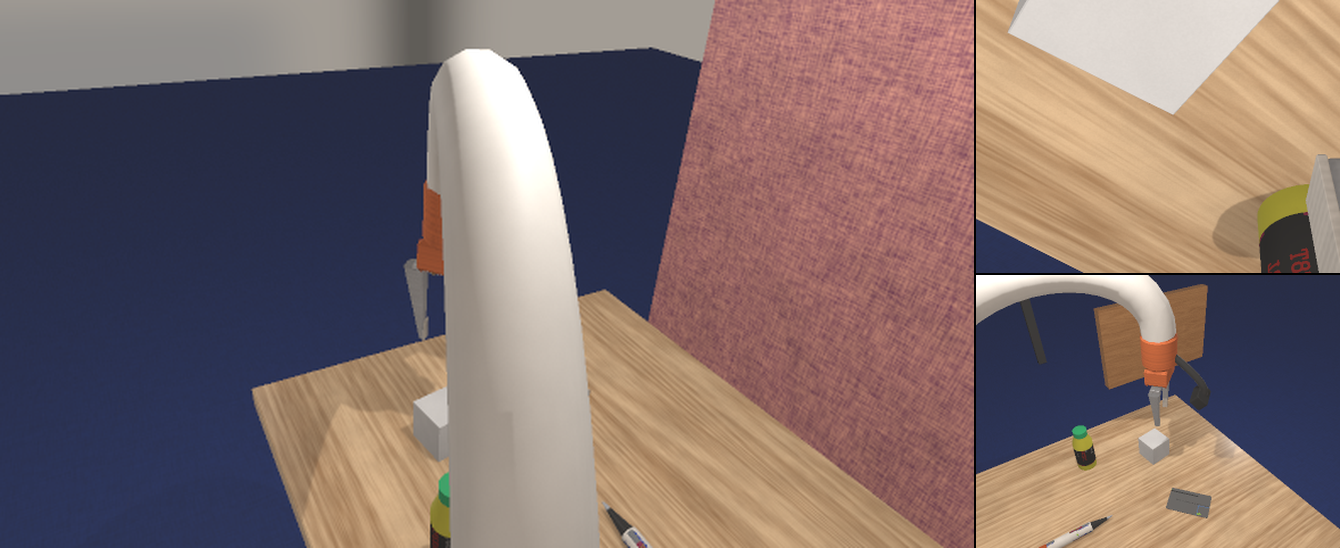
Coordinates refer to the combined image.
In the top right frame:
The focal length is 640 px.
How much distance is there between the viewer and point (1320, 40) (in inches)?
8.89

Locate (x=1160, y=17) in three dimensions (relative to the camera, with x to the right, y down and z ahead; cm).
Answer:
(0.1, -3.0, 16.0)

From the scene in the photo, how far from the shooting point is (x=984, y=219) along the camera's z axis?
310mm

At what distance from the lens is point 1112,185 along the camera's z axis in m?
0.288

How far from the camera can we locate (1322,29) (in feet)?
0.729

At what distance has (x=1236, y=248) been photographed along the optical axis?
0.317m

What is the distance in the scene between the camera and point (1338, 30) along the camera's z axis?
22.2cm

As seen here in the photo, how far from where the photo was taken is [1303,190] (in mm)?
279

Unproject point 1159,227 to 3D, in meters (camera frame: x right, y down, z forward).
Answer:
(0.001, 0.043, 0.308)

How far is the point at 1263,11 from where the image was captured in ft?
0.516

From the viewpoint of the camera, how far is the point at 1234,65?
236mm
